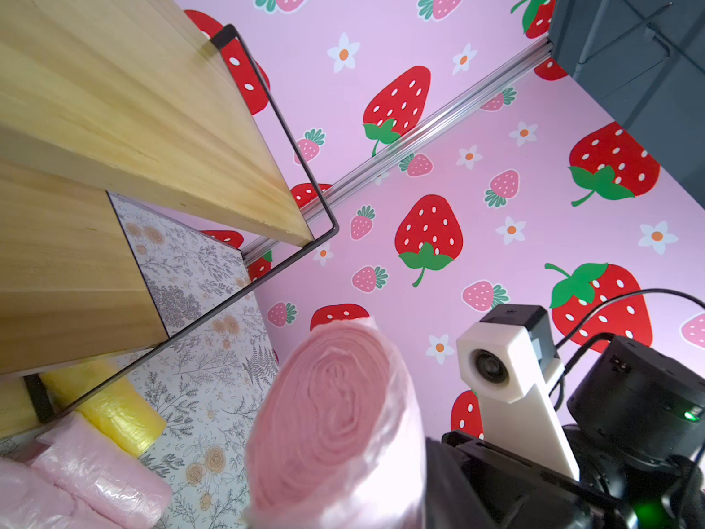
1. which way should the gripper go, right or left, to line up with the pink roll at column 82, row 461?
left
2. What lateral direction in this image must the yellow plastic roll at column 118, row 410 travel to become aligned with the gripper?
right
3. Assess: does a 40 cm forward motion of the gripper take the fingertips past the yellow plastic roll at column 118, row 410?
Yes
